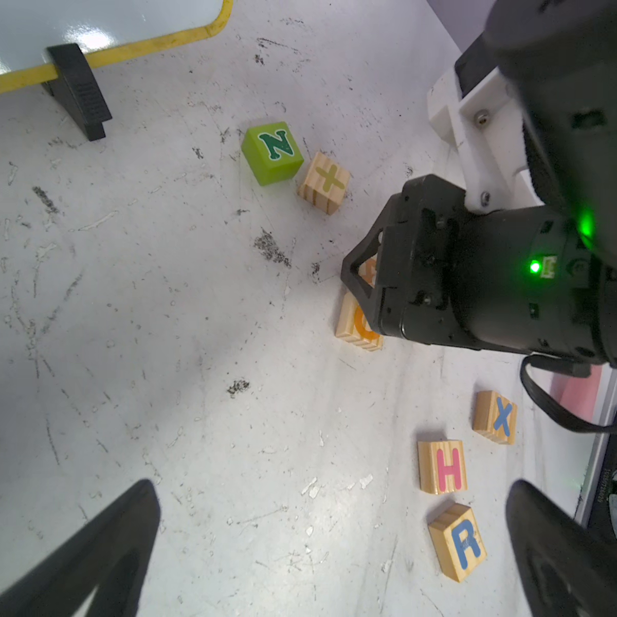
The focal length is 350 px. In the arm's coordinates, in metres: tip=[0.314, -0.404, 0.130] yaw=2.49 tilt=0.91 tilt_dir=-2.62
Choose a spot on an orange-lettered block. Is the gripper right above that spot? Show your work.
Orange-lettered block: at (354, 328)
Spot straight below the gripper: (245, 470)
Offset right in the image ≈ 0.060 m
Offset up in the image ≈ 0.077 m
Image right, in the arm's axes = (cos(yaw), sin(yaw)) = (cos(2.49), sin(2.49)) = (-0.795, 0.606)
Image up, in the arm's axes = (-sin(yaw), cos(yaw)) = (-0.606, -0.795)
Move = offset right * image right + offset up * image up = 0.060 * (-0.795, 0.606) + 0.077 * (-0.606, -0.795) = (-0.094, -0.025) m
Target = tip + move = (0.314, -0.404) + (-0.094, -0.025) = (0.220, -0.429) m
Length of the move = sqrt((-0.094)^2 + (-0.025)^2) = 0.097 m
Lined up (within 0.02 m)? 0.097 >= 0.02, so no
